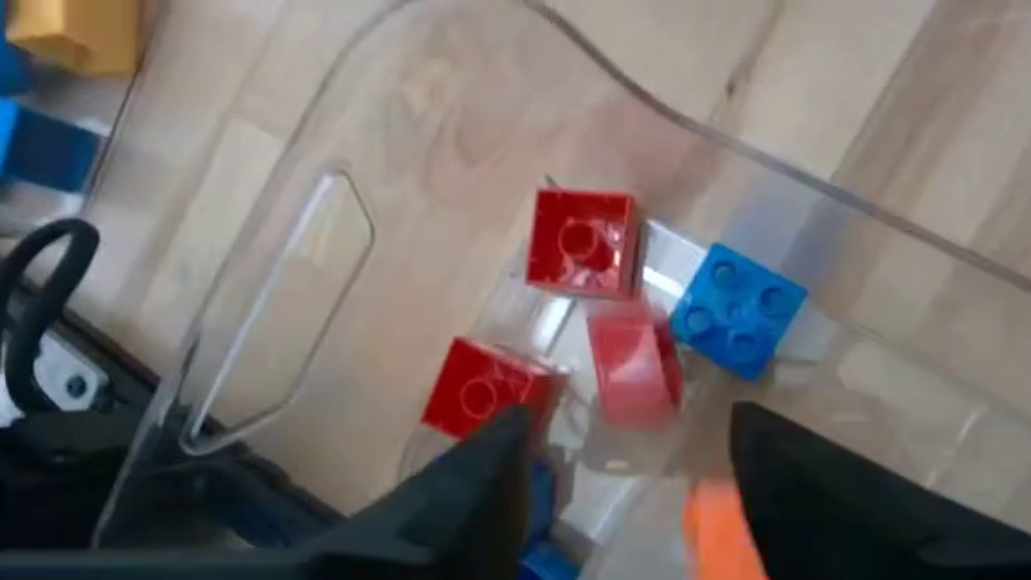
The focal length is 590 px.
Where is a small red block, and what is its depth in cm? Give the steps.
Pixel: (585, 231)
Edges: (579, 293), (587, 193)
Size in pixels = √((587 - 579)² + (293 - 193)²) = 100 px
True size ≈ 3.3 cm
Distance = focal length · true size / size in pixels = 590 · 3.3 / 100 = 19.5 cm
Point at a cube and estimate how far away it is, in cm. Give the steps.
Pixel: (736, 308)
Edges: (690, 286), (781, 338)
Size in pixels = √((781 - 690)² + (338 - 286)²) = 105 px
True size ≈ 3.0 cm
Distance = focal length · true size / size in pixels = 590 · 3.0 / 105 = 16.9 cm
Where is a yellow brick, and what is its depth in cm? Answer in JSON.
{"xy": [76, 33], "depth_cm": 23.8}
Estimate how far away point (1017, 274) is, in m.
0.18
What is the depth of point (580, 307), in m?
0.21
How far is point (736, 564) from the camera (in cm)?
16.9
